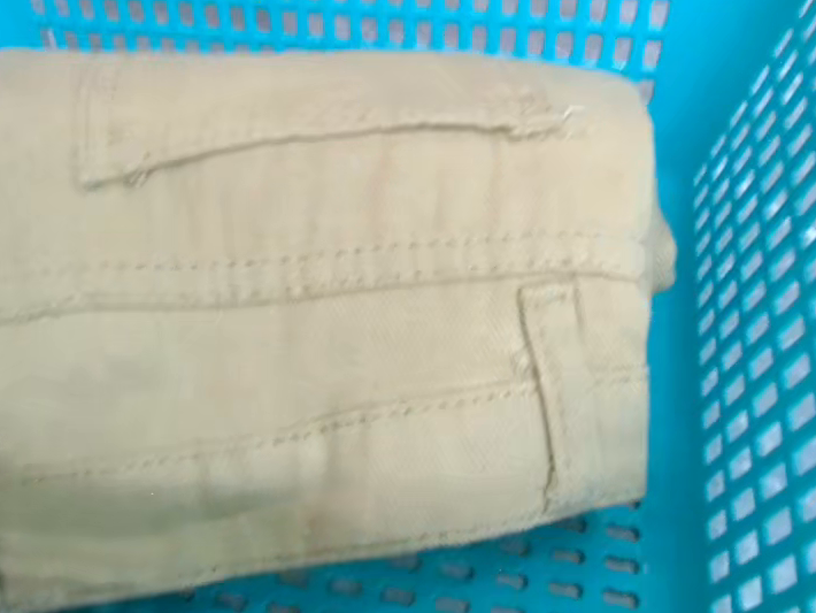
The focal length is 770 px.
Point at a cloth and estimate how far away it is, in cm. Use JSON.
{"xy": [269, 294], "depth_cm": 19.4}
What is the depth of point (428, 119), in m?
0.206
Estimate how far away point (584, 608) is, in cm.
20.7
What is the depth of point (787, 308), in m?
0.193
